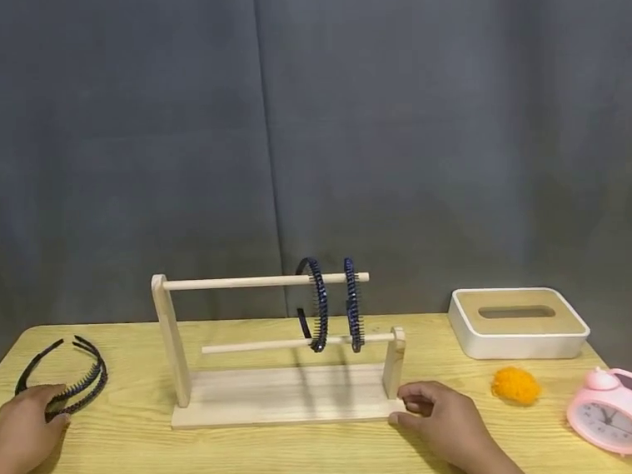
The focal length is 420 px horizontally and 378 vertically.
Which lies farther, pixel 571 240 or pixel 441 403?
pixel 571 240

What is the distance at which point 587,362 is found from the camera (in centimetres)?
70.0

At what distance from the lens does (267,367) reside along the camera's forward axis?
0.67 meters

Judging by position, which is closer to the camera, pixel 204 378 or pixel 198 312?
pixel 204 378

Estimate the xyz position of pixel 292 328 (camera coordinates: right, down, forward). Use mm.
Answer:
(-44, 185, 759)

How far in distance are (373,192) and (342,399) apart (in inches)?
13.33

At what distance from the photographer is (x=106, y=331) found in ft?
2.41

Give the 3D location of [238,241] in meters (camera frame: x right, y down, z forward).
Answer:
(-0.127, 0.008, 0.666)

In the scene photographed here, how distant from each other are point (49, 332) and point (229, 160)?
50.6cm

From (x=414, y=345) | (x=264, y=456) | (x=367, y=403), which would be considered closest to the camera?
(x=264, y=456)

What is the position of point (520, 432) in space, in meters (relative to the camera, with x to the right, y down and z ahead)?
(0.273, 0.291, 0.587)

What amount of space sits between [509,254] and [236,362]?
475 mm

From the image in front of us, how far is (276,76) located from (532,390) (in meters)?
0.59

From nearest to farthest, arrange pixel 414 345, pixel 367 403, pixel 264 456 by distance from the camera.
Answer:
pixel 264 456, pixel 367 403, pixel 414 345

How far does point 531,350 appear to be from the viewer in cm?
68.2

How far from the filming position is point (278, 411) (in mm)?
596

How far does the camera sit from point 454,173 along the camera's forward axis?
62.0 centimetres

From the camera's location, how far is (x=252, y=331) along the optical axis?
75.4cm

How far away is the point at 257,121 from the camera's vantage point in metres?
0.56

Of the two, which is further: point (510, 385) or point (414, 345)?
point (414, 345)

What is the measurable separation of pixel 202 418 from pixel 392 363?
0.931 ft

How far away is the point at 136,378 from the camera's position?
64.3 cm

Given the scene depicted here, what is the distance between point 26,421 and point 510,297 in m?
0.74
